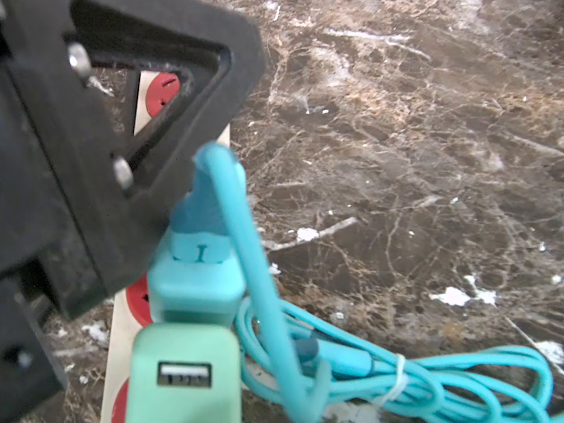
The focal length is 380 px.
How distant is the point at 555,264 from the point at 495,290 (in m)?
0.027

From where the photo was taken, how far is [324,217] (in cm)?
19.2

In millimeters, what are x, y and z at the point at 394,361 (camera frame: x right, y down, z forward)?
(36, 48, 142)

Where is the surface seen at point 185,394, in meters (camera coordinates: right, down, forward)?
(-0.021, 0.037, 0.076)

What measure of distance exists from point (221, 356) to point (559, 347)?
0.151 m

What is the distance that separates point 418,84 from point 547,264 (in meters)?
0.102

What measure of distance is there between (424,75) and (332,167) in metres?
0.076

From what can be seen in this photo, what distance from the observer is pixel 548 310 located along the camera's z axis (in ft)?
0.600

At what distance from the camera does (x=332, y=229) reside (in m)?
0.189

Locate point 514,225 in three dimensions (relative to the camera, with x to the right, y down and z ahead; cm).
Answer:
(9.7, 0.7, 19.9)

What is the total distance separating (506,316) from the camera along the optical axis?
180mm

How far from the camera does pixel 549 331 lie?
179 millimetres

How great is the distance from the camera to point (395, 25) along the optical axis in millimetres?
254

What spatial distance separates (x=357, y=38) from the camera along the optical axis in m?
0.248

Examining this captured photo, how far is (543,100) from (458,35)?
0.180ft

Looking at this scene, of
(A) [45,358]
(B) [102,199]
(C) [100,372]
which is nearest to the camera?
(A) [45,358]

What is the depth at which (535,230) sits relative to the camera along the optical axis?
7.84 inches

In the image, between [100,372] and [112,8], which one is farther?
[100,372]

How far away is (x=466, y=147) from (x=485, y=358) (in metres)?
0.098

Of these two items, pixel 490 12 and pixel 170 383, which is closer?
pixel 170 383

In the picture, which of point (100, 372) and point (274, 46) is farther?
point (274, 46)

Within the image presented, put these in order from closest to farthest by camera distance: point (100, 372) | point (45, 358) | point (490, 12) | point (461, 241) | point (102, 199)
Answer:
1. point (45, 358)
2. point (102, 199)
3. point (100, 372)
4. point (461, 241)
5. point (490, 12)

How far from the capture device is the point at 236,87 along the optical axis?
0.109 metres
